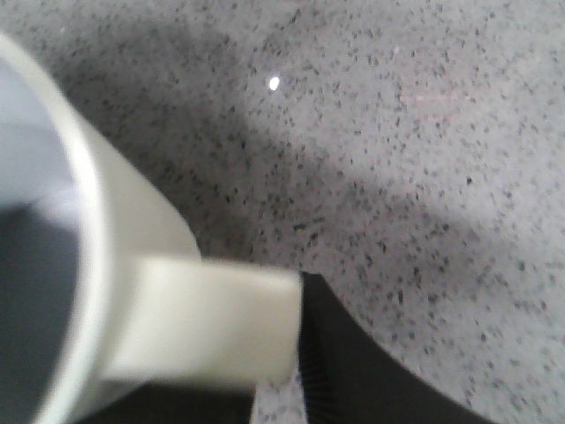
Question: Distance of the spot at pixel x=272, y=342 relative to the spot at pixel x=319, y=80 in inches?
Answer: 4.9

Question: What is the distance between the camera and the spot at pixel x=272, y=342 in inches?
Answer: 2.7

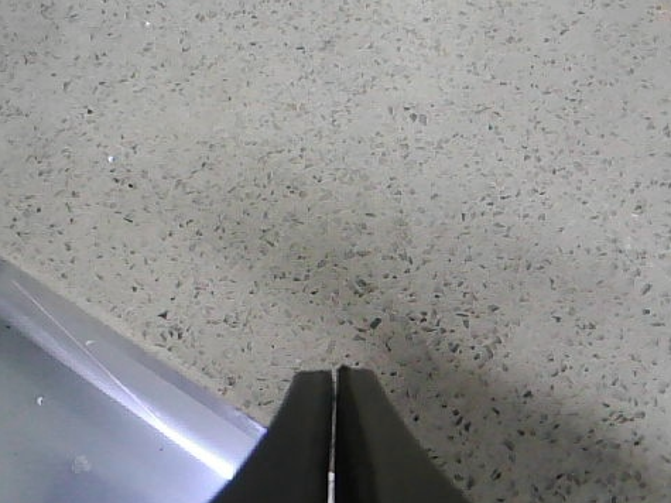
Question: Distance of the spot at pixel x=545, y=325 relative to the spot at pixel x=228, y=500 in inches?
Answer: 6.0

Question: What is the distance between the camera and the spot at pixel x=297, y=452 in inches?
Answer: 3.4

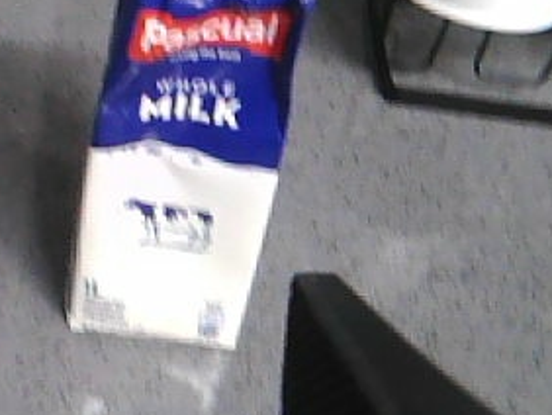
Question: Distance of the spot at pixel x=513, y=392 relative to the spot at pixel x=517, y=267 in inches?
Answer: 3.1

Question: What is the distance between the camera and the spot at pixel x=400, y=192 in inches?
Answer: 21.1

